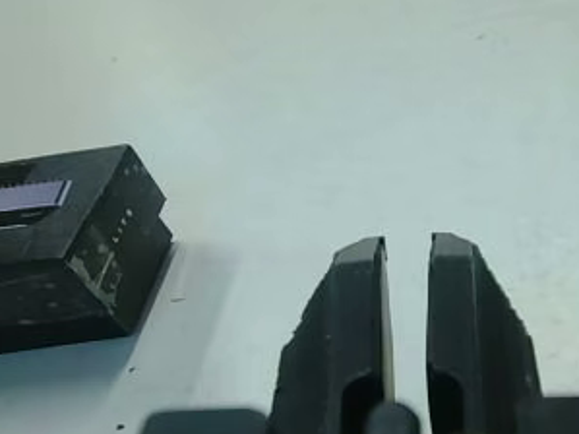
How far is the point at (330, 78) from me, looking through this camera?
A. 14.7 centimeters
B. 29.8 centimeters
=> B
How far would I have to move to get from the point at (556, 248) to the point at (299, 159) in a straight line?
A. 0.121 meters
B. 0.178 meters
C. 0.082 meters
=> A
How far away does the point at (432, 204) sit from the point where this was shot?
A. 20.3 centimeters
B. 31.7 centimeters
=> A
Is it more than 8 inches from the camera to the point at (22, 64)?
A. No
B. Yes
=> B
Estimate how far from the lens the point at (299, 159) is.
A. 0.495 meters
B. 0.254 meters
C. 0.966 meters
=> B
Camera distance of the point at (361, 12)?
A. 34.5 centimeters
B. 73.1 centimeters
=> A
